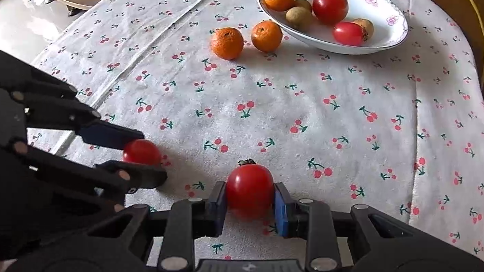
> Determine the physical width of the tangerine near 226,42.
around 32 mm
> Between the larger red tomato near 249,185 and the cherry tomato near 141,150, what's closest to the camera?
the larger red tomato
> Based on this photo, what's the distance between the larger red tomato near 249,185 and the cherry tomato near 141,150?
around 84 mm
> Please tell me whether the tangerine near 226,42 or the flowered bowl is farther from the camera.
the flowered bowl
